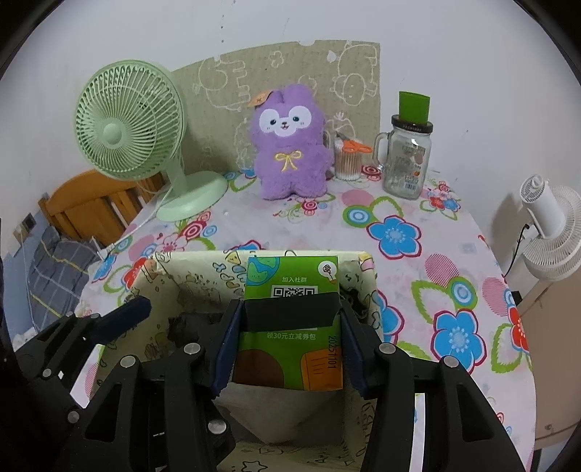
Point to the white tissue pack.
No white tissue pack visible
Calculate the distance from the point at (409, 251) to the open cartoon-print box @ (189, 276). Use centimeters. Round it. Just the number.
27
